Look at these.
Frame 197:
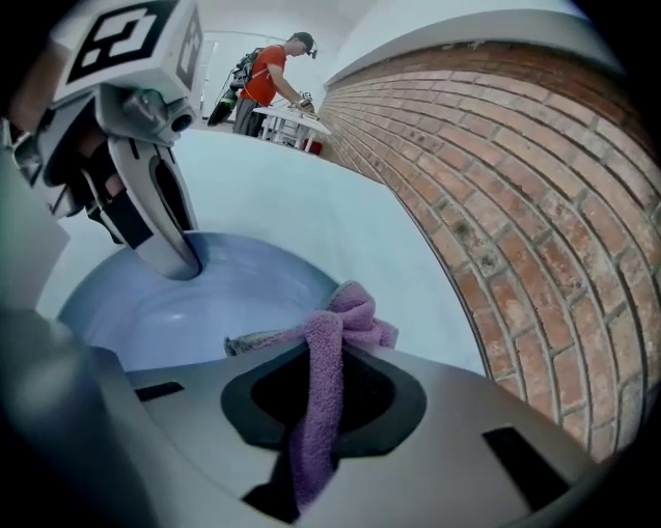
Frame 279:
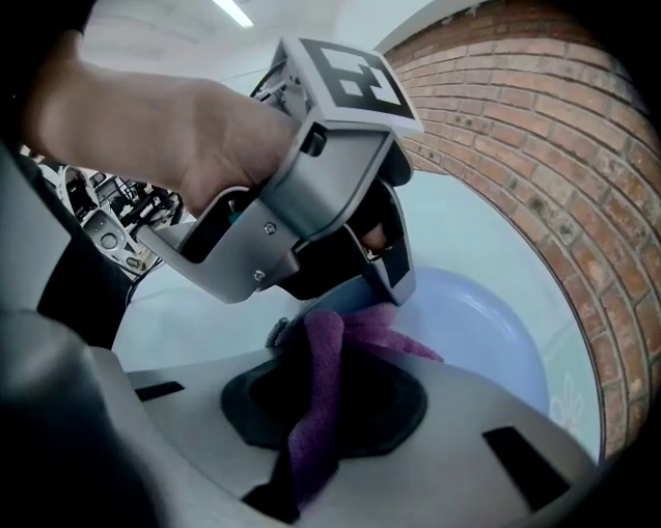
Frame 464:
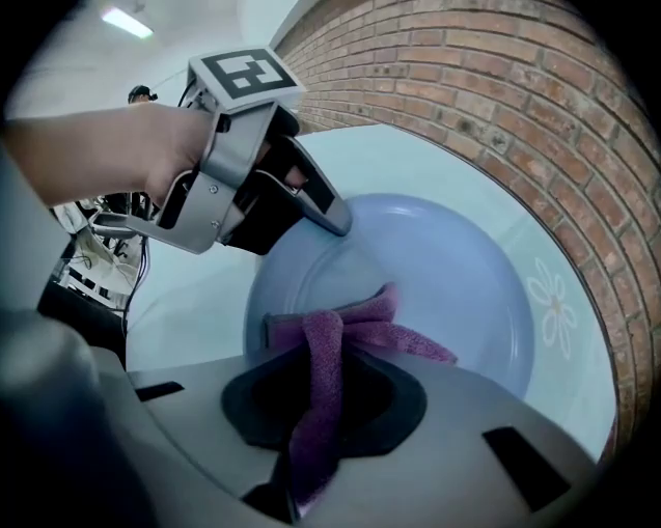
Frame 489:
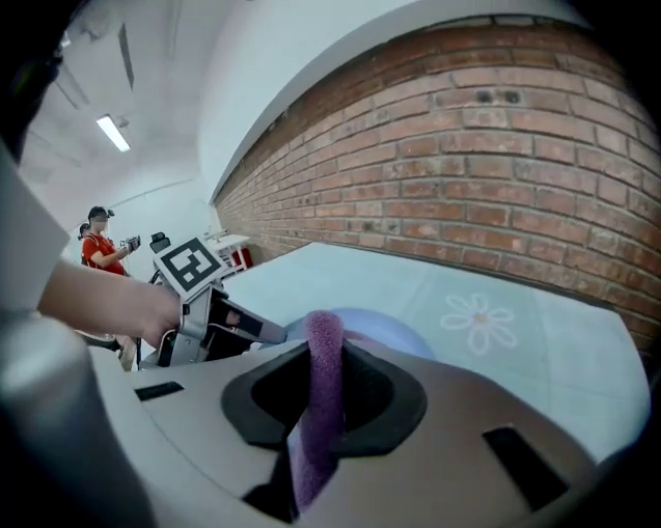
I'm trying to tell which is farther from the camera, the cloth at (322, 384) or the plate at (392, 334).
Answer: Looks like the plate.
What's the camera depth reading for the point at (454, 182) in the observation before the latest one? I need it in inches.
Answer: Around 9.0 in.
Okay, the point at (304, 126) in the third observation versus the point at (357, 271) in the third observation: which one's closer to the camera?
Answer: The point at (357, 271) in the third observation is nearer.
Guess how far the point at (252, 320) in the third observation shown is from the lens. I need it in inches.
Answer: The point at (252, 320) in the third observation shown sits about 4.3 in away.
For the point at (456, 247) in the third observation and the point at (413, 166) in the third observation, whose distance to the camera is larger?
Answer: Farther: the point at (413, 166) in the third observation
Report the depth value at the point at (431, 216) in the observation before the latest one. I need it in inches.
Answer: The camera is 6.0 in from the point at (431, 216) in the observation before the latest one.
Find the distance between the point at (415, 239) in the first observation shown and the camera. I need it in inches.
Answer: Somewhere near 12.7 in.
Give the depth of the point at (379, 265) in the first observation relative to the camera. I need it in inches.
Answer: 8.5 in from the camera.
